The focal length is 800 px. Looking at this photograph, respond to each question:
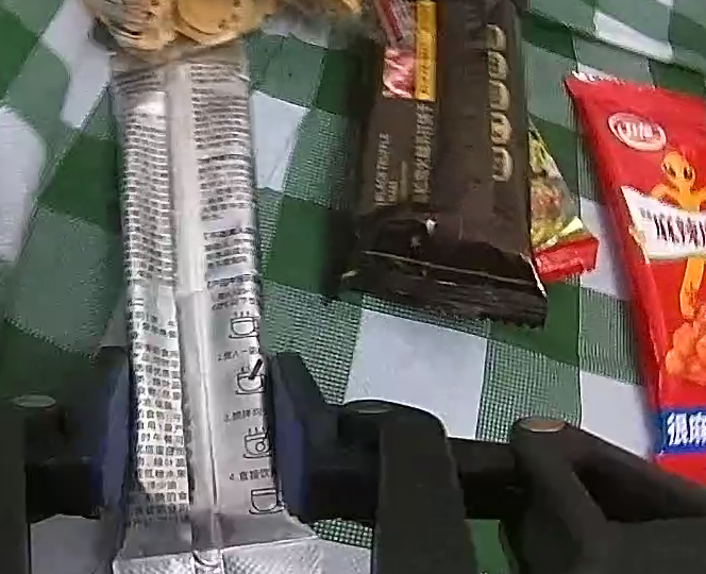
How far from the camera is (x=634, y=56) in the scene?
0.919 ft

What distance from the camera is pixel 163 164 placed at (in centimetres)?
17.0

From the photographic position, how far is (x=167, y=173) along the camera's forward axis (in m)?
0.17

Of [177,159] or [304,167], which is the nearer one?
[177,159]

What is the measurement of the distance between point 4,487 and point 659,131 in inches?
9.50

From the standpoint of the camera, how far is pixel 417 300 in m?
0.20

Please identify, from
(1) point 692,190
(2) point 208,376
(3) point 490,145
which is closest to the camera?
(2) point 208,376

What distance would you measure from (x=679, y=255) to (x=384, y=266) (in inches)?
3.97

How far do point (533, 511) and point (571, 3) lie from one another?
0.24 m

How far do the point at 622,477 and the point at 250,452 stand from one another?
7.6 cm

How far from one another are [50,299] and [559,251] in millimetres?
133

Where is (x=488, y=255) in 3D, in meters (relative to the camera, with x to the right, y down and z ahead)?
(0.033, -0.007, 0.188)

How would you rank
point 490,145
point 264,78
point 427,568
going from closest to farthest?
point 427,568, point 490,145, point 264,78

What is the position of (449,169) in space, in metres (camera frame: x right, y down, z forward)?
(0.025, -0.029, 0.198)

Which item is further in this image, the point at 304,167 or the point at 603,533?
the point at 304,167

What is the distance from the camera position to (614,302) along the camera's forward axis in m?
0.22

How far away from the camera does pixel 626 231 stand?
22.9 centimetres

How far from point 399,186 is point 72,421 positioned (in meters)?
0.12

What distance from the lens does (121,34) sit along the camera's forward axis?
19.8 centimetres

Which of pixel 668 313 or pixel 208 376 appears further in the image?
pixel 668 313

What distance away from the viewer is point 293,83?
22.6 centimetres

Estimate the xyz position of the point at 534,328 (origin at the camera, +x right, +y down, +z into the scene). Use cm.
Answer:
(4.9, 1.2, 21.0)

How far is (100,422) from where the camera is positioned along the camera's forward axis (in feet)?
0.33
